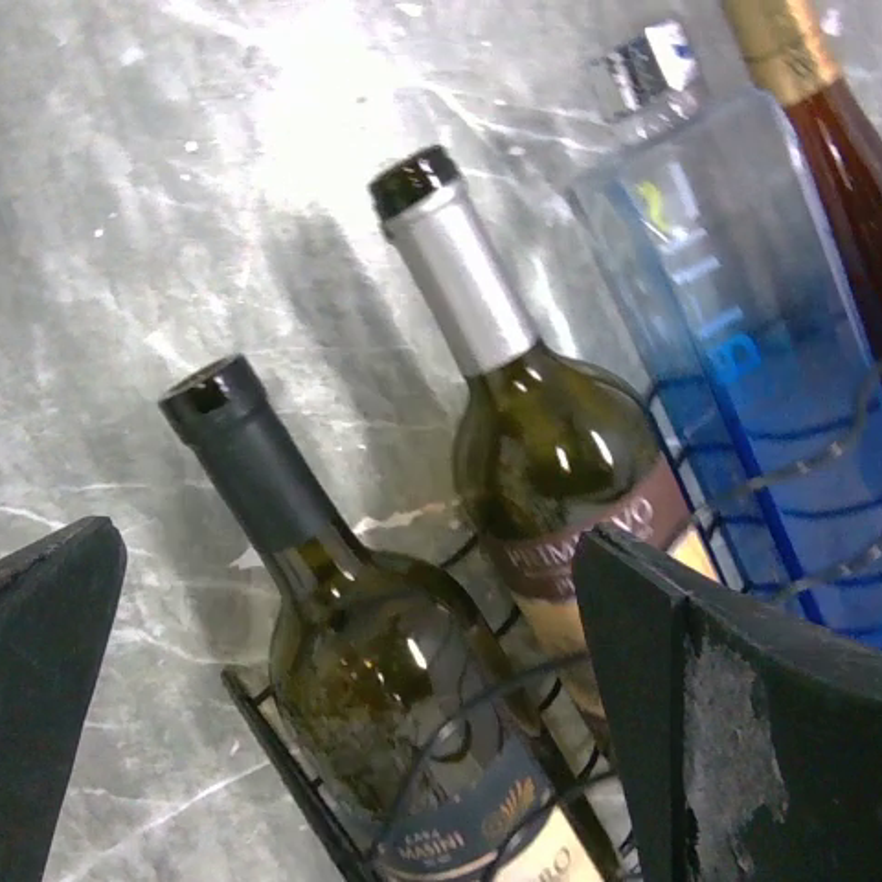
Query: If someone named the wrong side of the black cap seen at (x=425, y=173) for the gold foil cap seen at (x=794, y=65) from the camera's view, which side would the error say: right or left?
Result: left
Query: For a narrow frame that holds only half the photo, left or right, which half should go in so the gold foil cap seen at (x=794, y=65) is included?
Result: right
